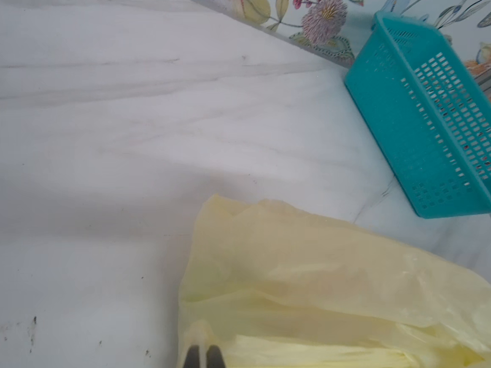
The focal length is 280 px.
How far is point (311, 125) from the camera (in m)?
0.434
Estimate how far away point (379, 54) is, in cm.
45.6
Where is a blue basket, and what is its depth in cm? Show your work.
Location: (461, 166)
Edges: (371, 35), (489, 212)
Size in pixels = √((489 − 371)² + (212 − 35)²) = 213 px
True size ≈ 29.9 cm
Distance = focal length × true size / size in pixels = 280 × 29.9 / 213 = 39.3 cm
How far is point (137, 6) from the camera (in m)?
0.364
